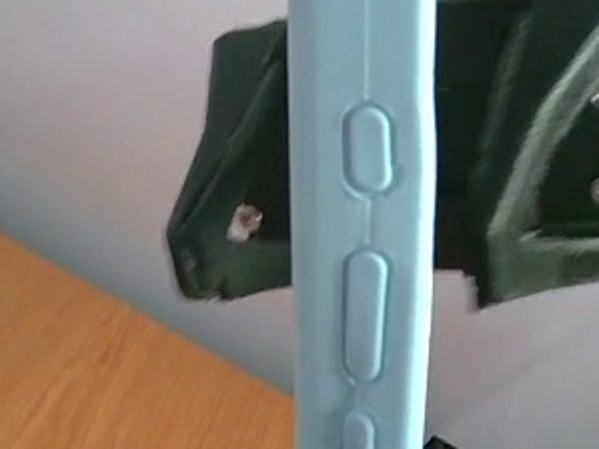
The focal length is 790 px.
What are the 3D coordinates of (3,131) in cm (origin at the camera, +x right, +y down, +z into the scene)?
(-28.5, -8.8, 77.9)

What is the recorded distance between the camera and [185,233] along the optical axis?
0.14 metres

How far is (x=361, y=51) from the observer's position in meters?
0.06

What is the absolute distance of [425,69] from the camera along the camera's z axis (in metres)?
0.06

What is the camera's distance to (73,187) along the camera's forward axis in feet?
2.58

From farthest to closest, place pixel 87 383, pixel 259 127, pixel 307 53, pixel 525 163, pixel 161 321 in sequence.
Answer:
pixel 161 321
pixel 87 383
pixel 259 127
pixel 525 163
pixel 307 53

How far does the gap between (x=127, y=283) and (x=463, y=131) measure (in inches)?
26.40

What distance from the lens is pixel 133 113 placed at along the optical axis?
0.75 m

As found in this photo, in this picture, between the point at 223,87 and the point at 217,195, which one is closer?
the point at 217,195

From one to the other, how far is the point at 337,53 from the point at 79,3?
2.353 feet

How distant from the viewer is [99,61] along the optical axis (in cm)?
74.2

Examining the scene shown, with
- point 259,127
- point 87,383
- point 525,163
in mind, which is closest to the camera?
point 525,163

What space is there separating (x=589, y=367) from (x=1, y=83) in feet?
2.09

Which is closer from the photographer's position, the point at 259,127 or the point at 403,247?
the point at 403,247

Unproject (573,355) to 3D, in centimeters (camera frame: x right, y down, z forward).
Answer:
(27.7, 13.2, 77.1)

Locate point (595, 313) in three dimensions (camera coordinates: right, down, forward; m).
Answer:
(0.291, 0.087, 0.751)

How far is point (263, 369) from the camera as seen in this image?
82.0 cm

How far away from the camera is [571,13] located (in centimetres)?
16.2

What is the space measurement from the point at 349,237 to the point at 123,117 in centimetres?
72.0

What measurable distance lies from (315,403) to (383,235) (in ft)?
0.05

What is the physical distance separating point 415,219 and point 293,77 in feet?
0.05

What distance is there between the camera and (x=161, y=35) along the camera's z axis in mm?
726
